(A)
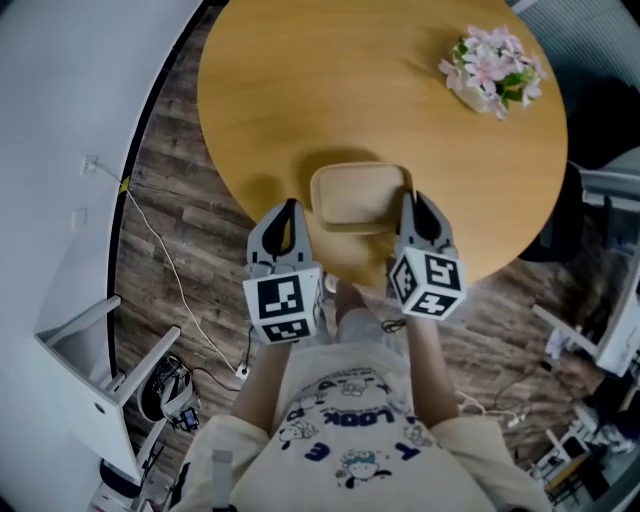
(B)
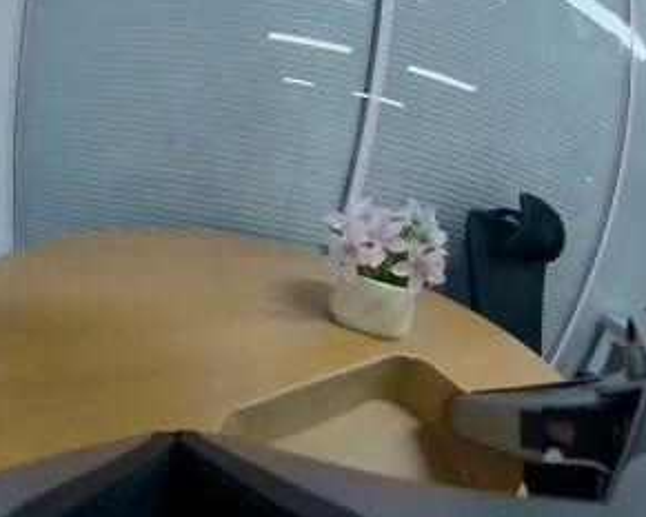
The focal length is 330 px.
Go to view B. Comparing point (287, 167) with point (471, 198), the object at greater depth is point (471, 198).
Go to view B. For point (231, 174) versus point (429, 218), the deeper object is point (231, 174).
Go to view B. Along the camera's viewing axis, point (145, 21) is 28.4 inches out.
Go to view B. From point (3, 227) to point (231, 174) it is 30.1 inches.
